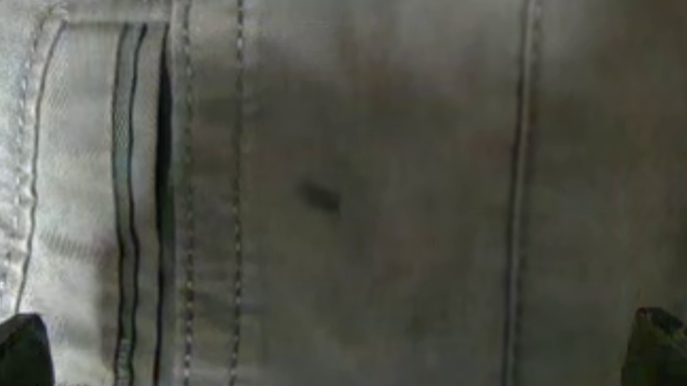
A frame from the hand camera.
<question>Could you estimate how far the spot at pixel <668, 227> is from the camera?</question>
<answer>about 5.3 in</answer>
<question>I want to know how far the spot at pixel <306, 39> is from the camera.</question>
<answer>about 5.3 in</answer>
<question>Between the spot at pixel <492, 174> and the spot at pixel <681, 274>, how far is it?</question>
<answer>about 1.6 in</answer>
